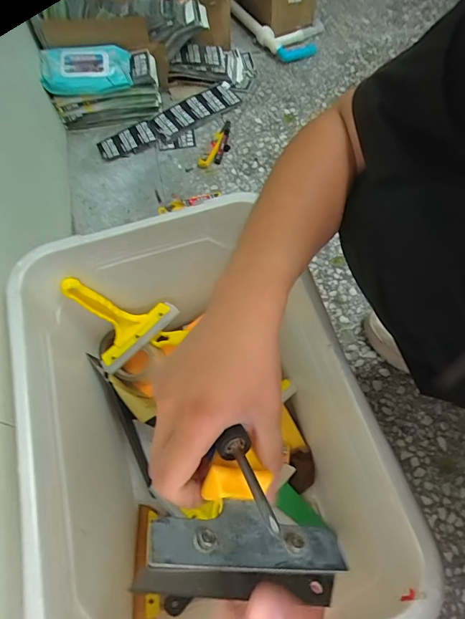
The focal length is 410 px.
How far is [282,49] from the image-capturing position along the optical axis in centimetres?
100.0

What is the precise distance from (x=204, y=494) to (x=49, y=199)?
949 millimetres

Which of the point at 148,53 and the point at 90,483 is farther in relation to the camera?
the point at 148,53

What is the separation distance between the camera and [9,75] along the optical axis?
0.76 metres

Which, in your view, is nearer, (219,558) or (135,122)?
(219,558)

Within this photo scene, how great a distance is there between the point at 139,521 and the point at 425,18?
133.4 centimetres

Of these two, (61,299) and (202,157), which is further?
(202,157)

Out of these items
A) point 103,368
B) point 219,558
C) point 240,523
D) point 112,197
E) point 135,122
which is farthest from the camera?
point 135,122

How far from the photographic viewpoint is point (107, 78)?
90.0 cm

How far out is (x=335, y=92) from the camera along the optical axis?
38.22 inches

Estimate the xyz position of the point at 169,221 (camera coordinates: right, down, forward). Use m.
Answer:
(-0.077, -0.108, 0.498)

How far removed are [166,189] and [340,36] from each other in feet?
2.03

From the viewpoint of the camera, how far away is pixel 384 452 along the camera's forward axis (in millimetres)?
380

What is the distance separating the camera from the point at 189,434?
222 mm

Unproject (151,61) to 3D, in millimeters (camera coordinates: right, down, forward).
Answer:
(-194, -596, 974)

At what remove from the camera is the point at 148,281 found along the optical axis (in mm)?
579

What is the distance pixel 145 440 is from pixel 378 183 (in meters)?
0.50

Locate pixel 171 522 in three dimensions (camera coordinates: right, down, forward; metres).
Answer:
(-0.030, 0.105, 0.200)

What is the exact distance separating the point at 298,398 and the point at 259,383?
360mm

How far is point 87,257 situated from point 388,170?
1.200 ft

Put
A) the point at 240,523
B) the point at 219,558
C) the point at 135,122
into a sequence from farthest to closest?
the point at 135,122 → the point at 240,523 → the point at 219,558

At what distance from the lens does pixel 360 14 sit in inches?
41.38

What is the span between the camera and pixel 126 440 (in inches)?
23.70
